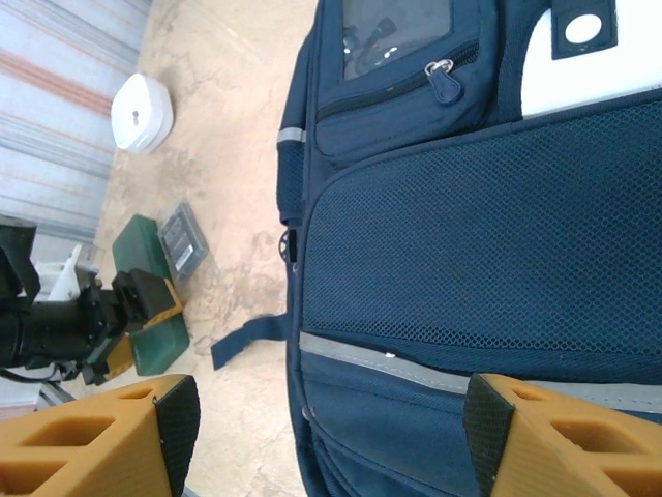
[request] Could you estimate how far the spot at pixel (562, 44) is from the camera? Reply in plain English.
[reply] Seen from the camera, the spot at pixel (562, 44) lies at a depth of 7.4 inches.
[request] I want to know how far the spot at pixel (32, 403) is from the camera. Reply in plain English.
[reply] The distance from the camera to the spot at pixel (32, 403) is 26.3 inches.
[request] Work out how much farther the spot at pixel (58, 401) lies from the camera than the spot at pixel (432, 16) does. Reply in plain English.
[reply] Along the optical axis, the spot at pixel (58, 401) is offset behind the spot at pixel (432, 16) by 14.7 inches.
